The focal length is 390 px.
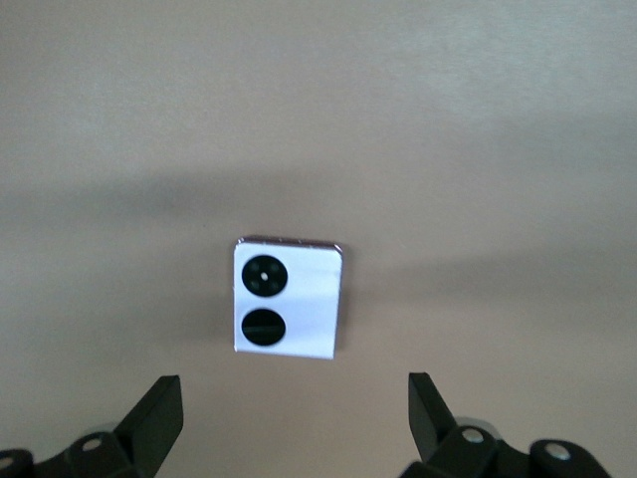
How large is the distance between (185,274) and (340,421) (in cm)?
17.1

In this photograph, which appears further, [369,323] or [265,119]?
[369,323]

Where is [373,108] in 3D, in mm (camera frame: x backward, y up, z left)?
(-241, 83, -33)

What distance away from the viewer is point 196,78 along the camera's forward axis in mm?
242

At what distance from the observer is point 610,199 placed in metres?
0.248

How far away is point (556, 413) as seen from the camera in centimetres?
29.7

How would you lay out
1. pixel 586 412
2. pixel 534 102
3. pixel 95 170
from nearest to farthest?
pixel 534 102
pixel 95 170
pixel 586 412

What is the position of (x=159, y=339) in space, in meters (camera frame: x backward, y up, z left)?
(-0.298, -0.077, 0.125)

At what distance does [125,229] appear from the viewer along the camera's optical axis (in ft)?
0.898

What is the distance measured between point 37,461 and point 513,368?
41.2 cm

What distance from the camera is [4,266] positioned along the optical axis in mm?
286

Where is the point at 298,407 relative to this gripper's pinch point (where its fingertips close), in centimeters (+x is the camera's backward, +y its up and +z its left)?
(-14.6, -7.5, 0.8)

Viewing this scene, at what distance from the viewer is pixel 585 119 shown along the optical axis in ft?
0.772

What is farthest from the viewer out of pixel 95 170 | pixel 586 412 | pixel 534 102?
pixel 586 412

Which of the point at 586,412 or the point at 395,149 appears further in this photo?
the point at 586,412

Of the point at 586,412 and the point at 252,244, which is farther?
the point at 586,412

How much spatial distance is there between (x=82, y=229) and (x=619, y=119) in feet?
1.195

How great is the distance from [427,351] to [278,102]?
0.675 ft

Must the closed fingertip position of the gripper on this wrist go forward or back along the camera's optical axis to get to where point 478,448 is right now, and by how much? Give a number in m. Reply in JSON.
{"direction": "back", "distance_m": 0.065}

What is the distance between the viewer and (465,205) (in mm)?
255

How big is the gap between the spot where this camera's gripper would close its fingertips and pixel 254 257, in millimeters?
109

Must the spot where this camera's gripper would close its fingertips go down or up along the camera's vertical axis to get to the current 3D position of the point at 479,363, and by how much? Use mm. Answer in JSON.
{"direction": "down", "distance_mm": 33}

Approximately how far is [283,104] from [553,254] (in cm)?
20.7

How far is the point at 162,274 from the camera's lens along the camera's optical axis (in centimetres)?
28.2

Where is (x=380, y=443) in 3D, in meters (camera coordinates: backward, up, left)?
(-0.315, -0.167, -0.049)

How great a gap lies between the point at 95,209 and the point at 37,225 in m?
0.047

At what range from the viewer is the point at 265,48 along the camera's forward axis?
0.235 m
